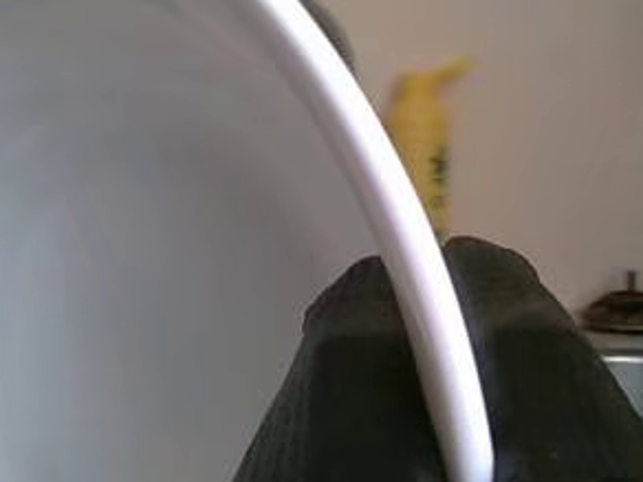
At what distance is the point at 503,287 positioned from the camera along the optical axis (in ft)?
0.244

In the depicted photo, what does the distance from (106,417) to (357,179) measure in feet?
0.286

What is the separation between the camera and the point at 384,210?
6.4cm

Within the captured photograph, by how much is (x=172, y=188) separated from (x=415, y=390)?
0.218ft

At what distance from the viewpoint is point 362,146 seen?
0.064 m

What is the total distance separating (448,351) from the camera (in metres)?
0.062

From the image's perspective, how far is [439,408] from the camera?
6.2cm

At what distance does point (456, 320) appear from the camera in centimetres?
6.3

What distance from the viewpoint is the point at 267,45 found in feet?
0.215

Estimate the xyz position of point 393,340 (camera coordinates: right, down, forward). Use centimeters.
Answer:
(0.5, 0.7, 6.7)

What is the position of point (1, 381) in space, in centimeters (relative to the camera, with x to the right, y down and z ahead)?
(-5.0, 2.2, 14.2)

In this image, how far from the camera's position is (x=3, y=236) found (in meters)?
0.135

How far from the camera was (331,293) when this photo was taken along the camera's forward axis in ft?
0.249

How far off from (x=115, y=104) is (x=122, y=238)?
0.021 meters

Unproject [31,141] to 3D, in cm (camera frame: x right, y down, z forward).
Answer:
(-4.1, -1.4, 12.7)
